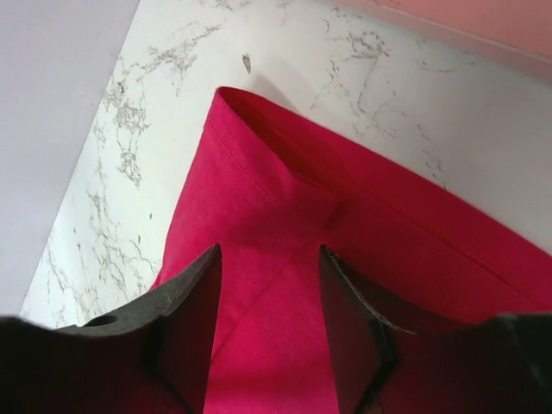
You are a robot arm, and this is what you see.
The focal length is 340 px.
Prompt: Say the depth of point <491, 153>. Tell me briefly.
Response: Looking through the camera, point <491, 153> is about 11.2 centimeters away.

Prompt: Between point <435, 178> and point <318, 278>, what's closest to the camera? Tell me briefly.
Response: Out of point <435, 178> and point <318, 278>, closest to the camera is point <435, 178>.

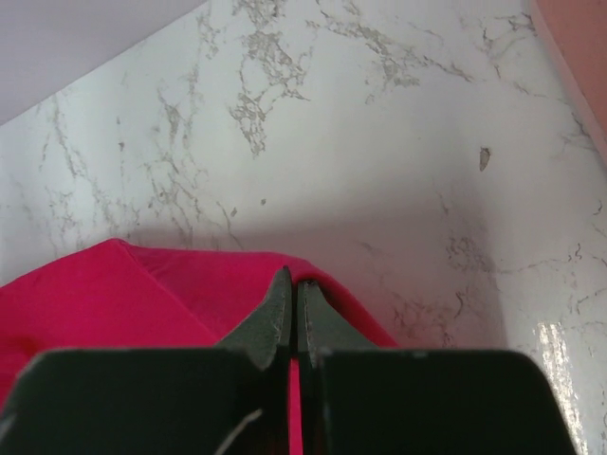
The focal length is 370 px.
Prompt: Say the depth of point <538, 89>. Tell me briefly.
Response: Looking through the camera, point <538, 89> is about 18.5 centimeters away.

Prompt: Between point <123, 45> and point <319, 103>, what's closest to the camera? Tell me briefly.
Response: Out of point <123, 45> and point <319, 103>, closest to the camera is point <319, 103>.

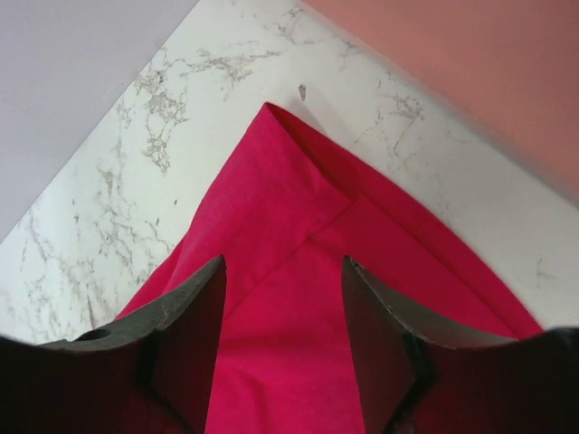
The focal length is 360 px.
Prompt: Say the depth of point <232, 99>. Tell me briefly.
Response: Looking through the camera, point <232, 99> is about 28.8 centimeters away.

Prompt: Between point <421, 407> and point <435, 193>, what's closest to the camera? Tell me briefly.
Response: Out of point <421, 407> and point <435, 193>, closest to the camera is point <421, 407>.

